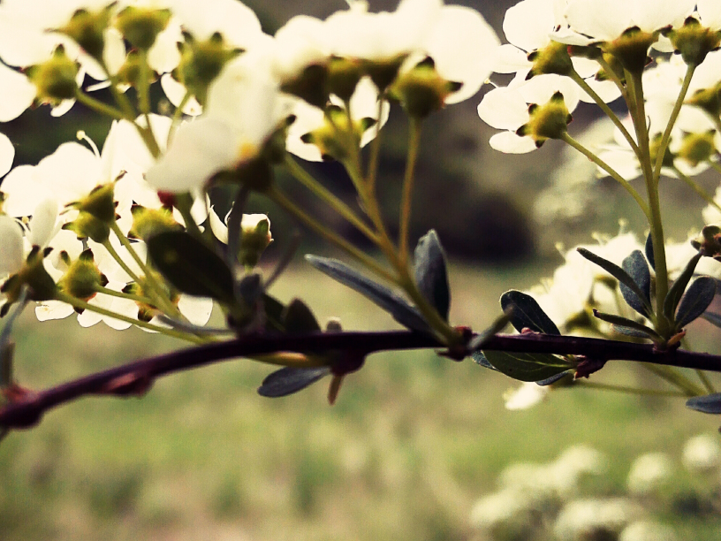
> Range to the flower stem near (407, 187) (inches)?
3.2 inches
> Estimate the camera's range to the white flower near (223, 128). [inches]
2.8 inches
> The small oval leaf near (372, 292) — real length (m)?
0.013 meters
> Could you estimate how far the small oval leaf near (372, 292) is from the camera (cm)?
8.7 centimeters
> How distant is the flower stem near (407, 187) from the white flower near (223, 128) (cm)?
2.0 centimeters
